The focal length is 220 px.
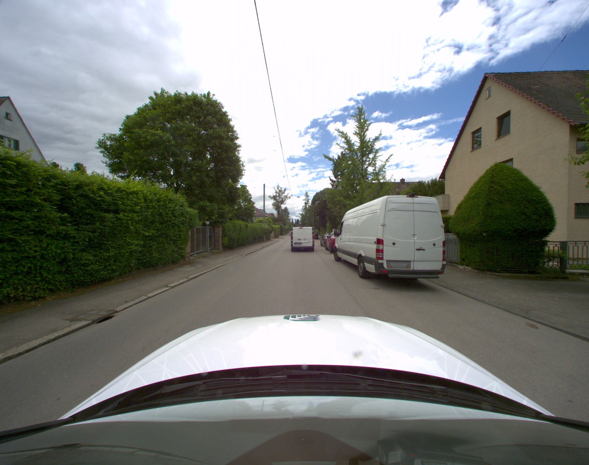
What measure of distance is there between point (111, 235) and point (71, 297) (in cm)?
185

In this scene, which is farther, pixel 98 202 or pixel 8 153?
pixel 98 202

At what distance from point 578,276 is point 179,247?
15108 mm

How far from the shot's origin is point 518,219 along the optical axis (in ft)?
23.0

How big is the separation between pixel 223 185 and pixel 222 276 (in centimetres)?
1175

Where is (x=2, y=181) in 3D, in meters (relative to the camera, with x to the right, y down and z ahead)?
(-5.24, -0.87, 3.89)

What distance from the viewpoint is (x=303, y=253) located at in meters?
15.4

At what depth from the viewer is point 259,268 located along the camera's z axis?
31.3 ft

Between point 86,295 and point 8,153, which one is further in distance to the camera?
point 86,295

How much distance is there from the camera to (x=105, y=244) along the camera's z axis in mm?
6239

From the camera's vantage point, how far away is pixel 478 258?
7.75 m

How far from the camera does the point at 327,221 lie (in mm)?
49600

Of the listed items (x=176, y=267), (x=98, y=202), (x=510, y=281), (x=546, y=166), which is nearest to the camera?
(x=98, y=202)

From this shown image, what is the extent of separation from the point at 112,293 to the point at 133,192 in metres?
3.21

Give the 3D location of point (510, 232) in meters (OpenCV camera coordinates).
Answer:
(6.89, 0.05, 7.18)

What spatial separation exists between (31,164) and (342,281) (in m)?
7.55

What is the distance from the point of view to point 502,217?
23.2ft

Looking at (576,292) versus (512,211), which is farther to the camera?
(512,211)

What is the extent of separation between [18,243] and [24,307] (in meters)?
1.30

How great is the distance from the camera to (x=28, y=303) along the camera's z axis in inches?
183

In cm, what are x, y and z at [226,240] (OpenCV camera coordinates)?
(-544, 71, 1653)

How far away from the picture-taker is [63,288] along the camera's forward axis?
5.37m

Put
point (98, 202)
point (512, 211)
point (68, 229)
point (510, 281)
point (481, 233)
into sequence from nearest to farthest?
point (68, 229), point (98, 202), point (510, 281), point (512, 211), point (481, 233)
